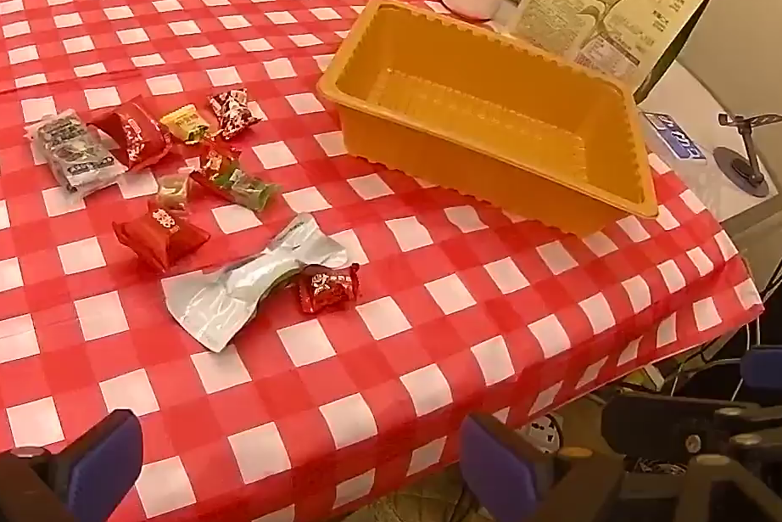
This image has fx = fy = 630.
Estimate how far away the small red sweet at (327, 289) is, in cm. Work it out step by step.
True size ≈ 4.1 cm
Edge pixels: (294, 290), (359, 289)
Size in pixels = √((359 - 294)² + (290 - 289)²) = 65 px
Depth = focal length · true size / size in pixels = 630 · 4.1 / 65 = 39.7 cm
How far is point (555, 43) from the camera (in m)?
0.68
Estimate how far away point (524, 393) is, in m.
0.42
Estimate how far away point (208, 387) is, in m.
0.36
